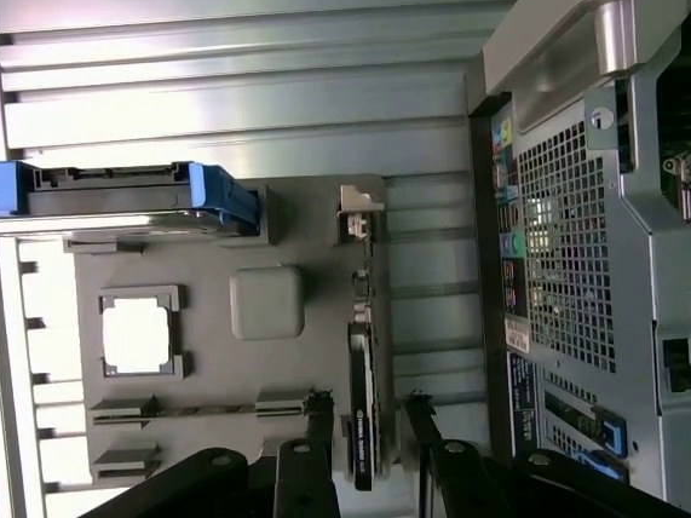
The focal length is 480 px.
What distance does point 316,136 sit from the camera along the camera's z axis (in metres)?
0.338

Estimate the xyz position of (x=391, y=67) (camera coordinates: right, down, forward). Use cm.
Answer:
(3.2, -13.5, 33.8)

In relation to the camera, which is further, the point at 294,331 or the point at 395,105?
the point at 395,105

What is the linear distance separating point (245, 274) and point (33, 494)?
28.8 cm

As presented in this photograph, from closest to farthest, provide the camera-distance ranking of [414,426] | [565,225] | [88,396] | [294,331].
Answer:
[414,426]
[294,331]
[565,225]
[88,396]

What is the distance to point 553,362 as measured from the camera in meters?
0.257

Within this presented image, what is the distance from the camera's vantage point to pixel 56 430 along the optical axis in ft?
1.107

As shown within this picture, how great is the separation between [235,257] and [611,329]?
9.13 inches

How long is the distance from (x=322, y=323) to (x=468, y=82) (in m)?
0.190

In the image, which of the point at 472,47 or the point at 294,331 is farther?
the point at 472,47

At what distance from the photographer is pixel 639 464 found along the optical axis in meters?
0.187

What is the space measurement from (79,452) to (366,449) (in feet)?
0.728

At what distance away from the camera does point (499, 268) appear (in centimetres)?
32.5

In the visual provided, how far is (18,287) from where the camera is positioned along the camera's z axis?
0.336 meters

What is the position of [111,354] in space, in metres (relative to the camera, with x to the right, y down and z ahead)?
(-0.156, 0.063, 0.314)

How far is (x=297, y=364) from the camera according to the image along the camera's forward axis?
333 millimetres

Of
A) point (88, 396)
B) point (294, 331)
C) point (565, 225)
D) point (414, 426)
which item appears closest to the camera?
point (414, 426)

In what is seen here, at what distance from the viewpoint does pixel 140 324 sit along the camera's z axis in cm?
31.5

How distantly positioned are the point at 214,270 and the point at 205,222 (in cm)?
13.6

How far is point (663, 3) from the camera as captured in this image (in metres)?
0.176

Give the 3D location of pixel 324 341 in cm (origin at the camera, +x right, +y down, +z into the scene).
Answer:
(-1.4, 5.8, 33.3)

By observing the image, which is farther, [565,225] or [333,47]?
[333,47]

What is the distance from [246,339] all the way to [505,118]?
215 mm
